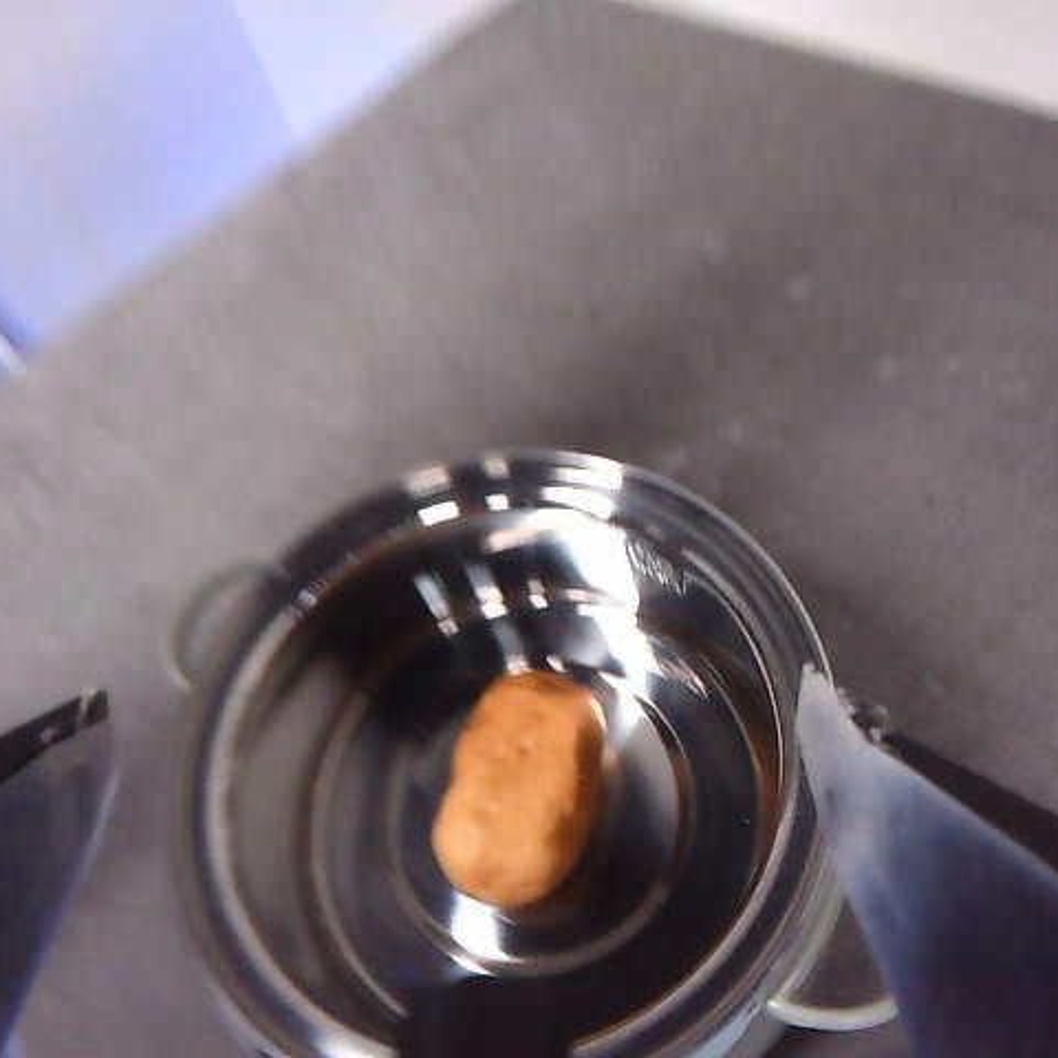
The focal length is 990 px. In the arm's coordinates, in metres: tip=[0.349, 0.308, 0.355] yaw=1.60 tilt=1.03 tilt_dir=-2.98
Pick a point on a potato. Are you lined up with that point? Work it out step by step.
Potato: pixel (521, 803)
Where the gripper would land if it went straight down: (608, 1029)
Gap right in the image ≈ -0.027 m
Gap up in the image ≈ 0.077 m
Image right, in the arm's axes = (cos(yaw), sin(yaw)) = (cos(1.60), sin(1.60)) = (-0.029, 1.000)
Image up, in the arm's axes = (-sin(yaw), cos(yaw)) = (-1.000, -0.029)
Move = gap right × image right + gap up × image up = -0.027 × (-0.029, 1.000) + 0.077 × (-1.000, -0.029) = (-0.076, -0.029) m
Goal = tip + move = (0.349, 0.308) + (-0.076, -0.029) = (0.273, 0.279) m
Length of the move = √((-0.076)² + (-0.029)²) = 0.081 m
Lined up (within 0.02 m)? 0.081 ≥ 0.02, so no
